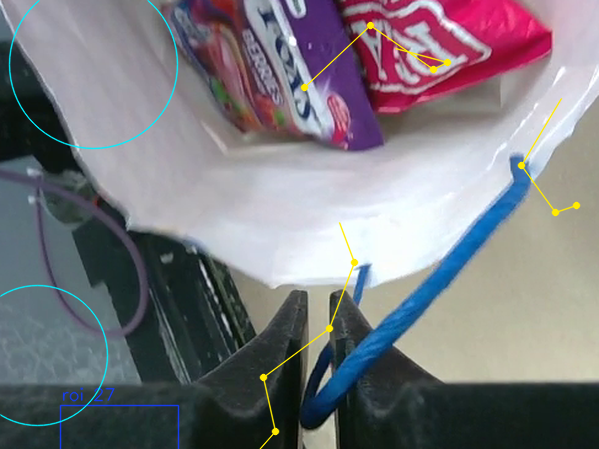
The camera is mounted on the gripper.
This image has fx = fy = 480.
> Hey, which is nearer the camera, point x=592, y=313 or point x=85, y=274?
Point x=592, y=313.
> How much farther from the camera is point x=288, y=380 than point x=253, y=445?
~0.037 metres.
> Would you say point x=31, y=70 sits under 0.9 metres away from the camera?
Yes.
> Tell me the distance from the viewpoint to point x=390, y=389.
~0.073 metres.
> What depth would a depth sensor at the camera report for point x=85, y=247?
~0.502 metres.
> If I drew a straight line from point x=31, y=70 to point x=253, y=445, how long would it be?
~0.414 metres.
